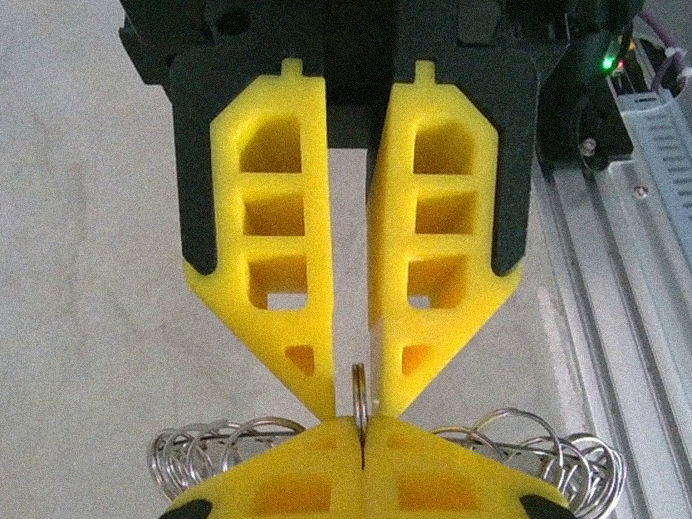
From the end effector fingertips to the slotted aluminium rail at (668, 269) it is 32.2 centimetres.
